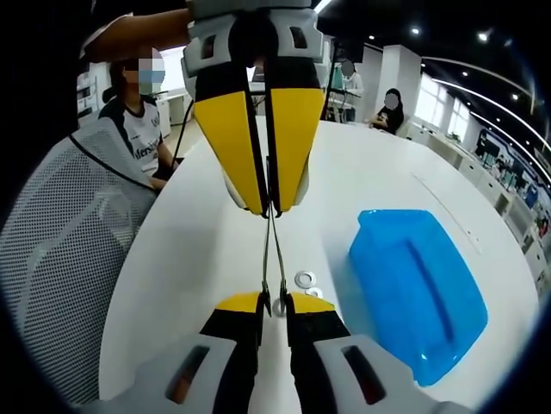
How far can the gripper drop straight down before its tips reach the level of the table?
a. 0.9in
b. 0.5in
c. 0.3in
a
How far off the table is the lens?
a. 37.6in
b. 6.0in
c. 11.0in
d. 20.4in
b
